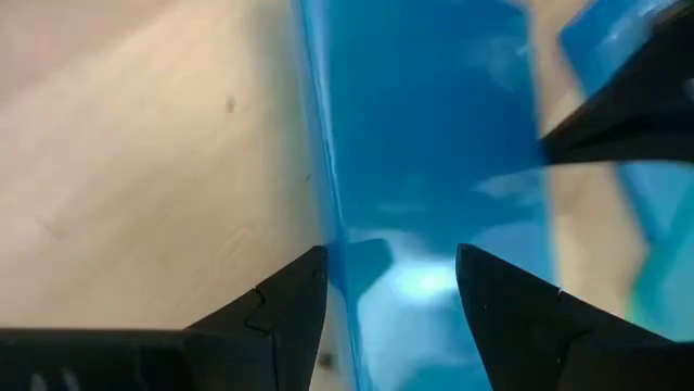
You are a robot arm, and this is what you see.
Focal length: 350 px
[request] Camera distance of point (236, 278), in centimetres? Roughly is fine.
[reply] Approximately 12 centimetres
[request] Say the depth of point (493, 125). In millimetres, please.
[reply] Approximately 156 millimetres
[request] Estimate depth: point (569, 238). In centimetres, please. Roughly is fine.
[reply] Approximately 22 centimetres
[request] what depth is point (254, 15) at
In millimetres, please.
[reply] Approximately 125 millimetres
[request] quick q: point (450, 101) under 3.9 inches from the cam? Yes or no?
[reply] No
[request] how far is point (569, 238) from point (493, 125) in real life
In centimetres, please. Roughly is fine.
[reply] Approximately 11 centimetres
